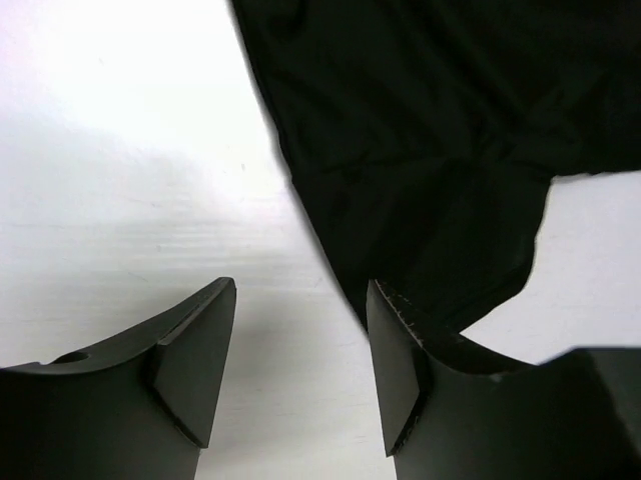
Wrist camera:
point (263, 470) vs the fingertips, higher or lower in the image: lower
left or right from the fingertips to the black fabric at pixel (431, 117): right
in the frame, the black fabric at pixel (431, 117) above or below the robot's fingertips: above
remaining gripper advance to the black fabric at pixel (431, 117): 5 in
